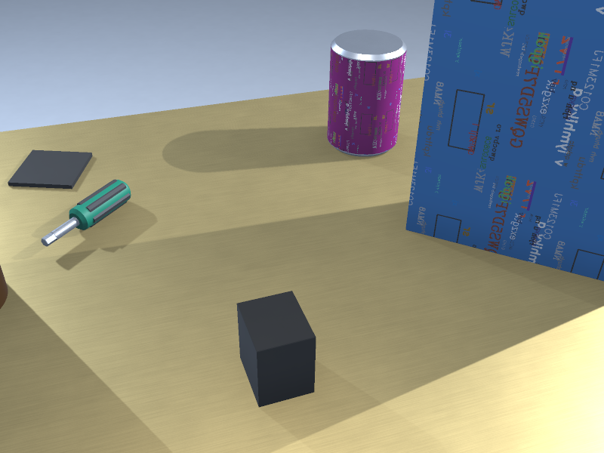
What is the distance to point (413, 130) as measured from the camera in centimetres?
74.7

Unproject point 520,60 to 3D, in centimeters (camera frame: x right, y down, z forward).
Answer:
(15.3, -11.6, 47.7)

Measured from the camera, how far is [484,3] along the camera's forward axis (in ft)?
1.527

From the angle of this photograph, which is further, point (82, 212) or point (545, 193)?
point (82, 212)

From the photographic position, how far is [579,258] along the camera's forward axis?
1.780 feet

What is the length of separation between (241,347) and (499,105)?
10.11 inches

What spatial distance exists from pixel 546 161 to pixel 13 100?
236.6cm

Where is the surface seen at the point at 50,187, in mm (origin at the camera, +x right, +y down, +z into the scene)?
(-239, -37, 646)

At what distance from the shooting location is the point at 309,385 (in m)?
0.445

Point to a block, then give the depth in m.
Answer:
(276, 348), 0.414 m

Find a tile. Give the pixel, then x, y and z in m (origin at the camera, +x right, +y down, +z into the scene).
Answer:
(50, 169), at (-0.246, -0.056, 0.665)

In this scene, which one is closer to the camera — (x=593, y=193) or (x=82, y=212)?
(x=593, y=193)

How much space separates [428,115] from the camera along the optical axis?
528mm

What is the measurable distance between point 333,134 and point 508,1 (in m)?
0.271

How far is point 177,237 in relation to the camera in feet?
1.922

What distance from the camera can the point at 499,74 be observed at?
1.601 ft

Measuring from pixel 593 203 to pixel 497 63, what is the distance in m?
0.131

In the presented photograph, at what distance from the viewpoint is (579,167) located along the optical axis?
50.2 centimetres

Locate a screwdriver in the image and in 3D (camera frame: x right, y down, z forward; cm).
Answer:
(92, 209), at (-18.0, -1.5, 58.5)

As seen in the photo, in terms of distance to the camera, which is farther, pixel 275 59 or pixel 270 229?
pixel 275 59

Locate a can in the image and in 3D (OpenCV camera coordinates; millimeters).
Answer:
(365, 91), at (61, -130, 652)
